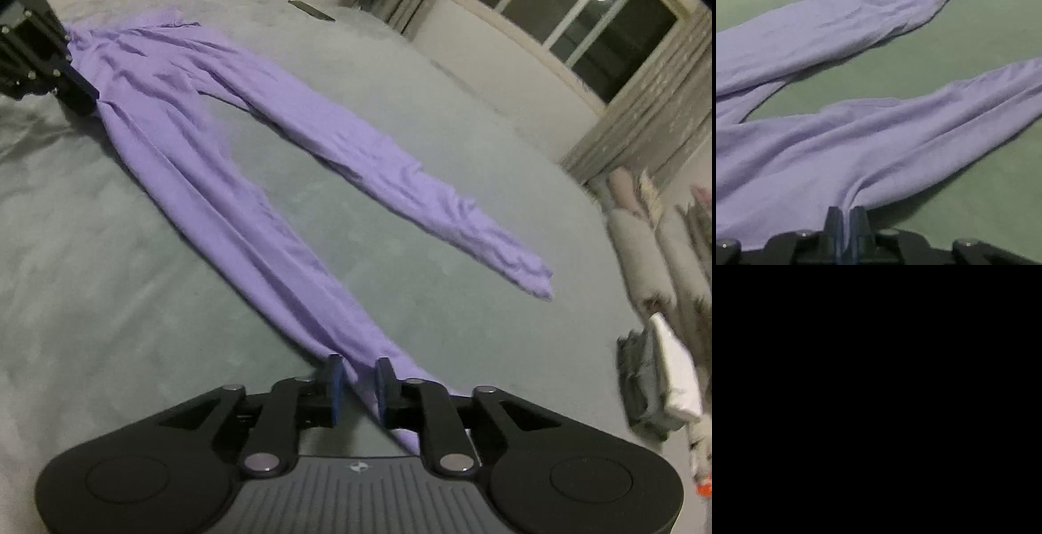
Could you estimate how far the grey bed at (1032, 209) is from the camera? The grey bed at (1032, 209) is at a depth of 19.7 centimetres.
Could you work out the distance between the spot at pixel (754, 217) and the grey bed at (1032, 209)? The spot at pixel (754, 217) and the grey bed at (1032, 209) sit about 15.9 centimetres from each other.
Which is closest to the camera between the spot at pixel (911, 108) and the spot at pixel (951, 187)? From the camera's viewpoint, the closer of the spot at pixel (911, 108) and the spot at pixel (951, 187) is the spot at pixel (951, 187).
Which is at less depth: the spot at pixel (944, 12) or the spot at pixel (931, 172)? In this photo, of the spot at pixel (944, 12) and the spot at pixel (931, 172), the one closer to the camera is the spot at pixel (931, 172).
